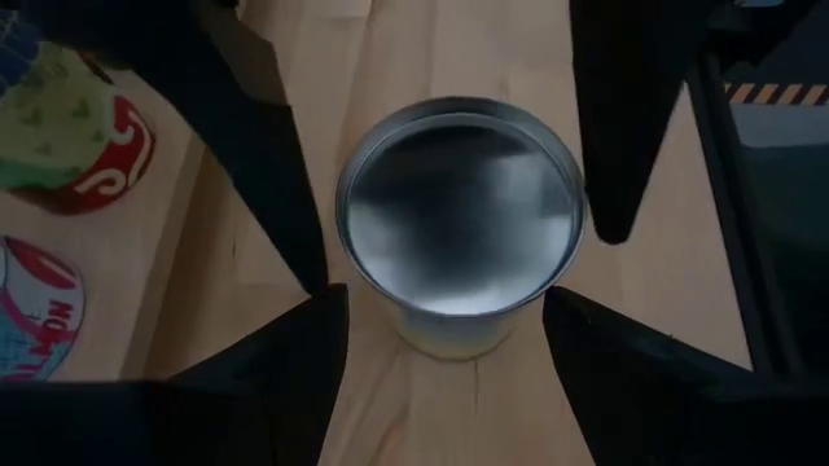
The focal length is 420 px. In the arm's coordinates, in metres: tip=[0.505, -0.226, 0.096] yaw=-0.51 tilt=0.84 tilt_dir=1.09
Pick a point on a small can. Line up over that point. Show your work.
Small can: pixel (75, 133)
Spot straight below the gripper: (456, 310)
Gap right in the image ≈ -0.139 m
Gap up in the image ≈ 0.073 m
Image right, in the arm's axes = (cos(yaw), sin(yaw)) = (cos(-0.51), sin(-0.51)) = (0.873, -0.488)
Image up, in the arm's axes = (-sin(yaw), cos(yaw)) = (0.488, 0.873)
Move = gap right × image right + gap up × image up = -0.139 × (0.873, -0.488) + 0.073 × (0.488, 0.873) = (-0.086, 0.132) m
Target = tip + move = (0.505, -0.226) + (-0.086, 0.132) = (0.419, -0.094) m
Length of the move = √((-0.086)² + 0.132²) = 0.158 m
Lined up before moving (within 0.02 m)? 0.158 ≥ 0.02, so no
